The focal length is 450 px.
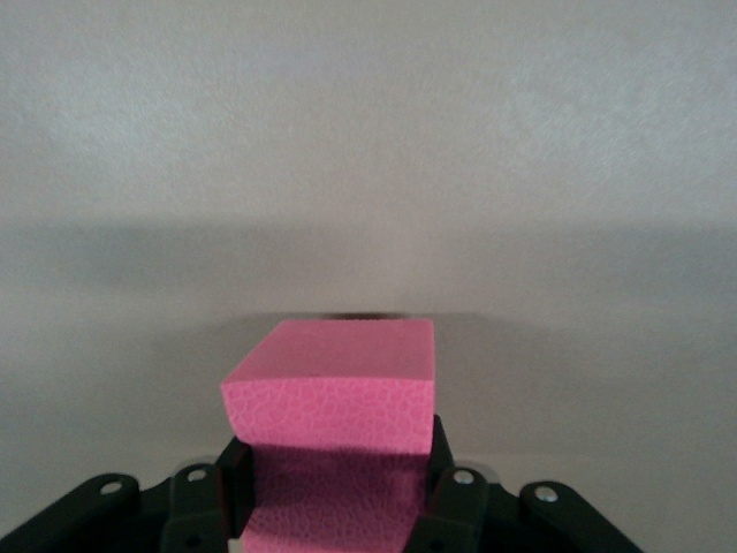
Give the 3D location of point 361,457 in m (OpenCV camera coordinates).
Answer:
(-0.003, 0.050, 0.126)

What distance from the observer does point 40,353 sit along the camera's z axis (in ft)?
0.720

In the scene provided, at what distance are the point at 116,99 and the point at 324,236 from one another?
4.19 inches

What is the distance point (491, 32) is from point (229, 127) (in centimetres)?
11.5

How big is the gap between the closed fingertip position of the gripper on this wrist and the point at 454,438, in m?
0.074

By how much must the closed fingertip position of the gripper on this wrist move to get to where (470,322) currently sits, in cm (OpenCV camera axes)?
(5.5, -4.4, 4.0)

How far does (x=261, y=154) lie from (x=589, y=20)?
0.143m

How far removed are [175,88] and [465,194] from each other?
5.18 inches

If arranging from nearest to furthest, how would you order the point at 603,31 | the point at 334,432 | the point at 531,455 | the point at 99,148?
the point at 334,432
the point at 603,31
the point at 99,148
the point at 531,455

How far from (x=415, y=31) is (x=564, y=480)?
0.715 feet

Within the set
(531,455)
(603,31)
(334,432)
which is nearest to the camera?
(334,432)

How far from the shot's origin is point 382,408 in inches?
4.81

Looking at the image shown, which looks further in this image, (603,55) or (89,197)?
(89,197)

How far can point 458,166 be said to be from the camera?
0.189 m

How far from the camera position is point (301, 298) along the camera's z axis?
206 mm

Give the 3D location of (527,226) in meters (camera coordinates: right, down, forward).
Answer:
(0.068, -0.024, 0.193)

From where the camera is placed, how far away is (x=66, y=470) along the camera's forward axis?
0.234 meters

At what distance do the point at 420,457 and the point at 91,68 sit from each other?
0.203 m

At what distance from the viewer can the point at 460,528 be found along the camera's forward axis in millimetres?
88

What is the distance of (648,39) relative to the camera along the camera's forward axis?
175 millimetres

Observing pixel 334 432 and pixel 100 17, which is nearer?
pixel 334 432

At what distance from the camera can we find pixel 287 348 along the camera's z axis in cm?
14.9

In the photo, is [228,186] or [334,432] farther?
[228,186]

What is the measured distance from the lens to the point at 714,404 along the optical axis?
207 mm

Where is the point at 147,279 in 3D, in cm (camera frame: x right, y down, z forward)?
(-10.5, -0.1, 20.8)

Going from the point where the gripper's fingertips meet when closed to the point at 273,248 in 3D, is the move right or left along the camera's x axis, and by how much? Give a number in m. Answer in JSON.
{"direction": "left", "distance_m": 0.034}

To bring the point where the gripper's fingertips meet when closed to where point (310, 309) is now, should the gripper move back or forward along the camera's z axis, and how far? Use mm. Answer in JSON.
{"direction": "forward", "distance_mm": 42}
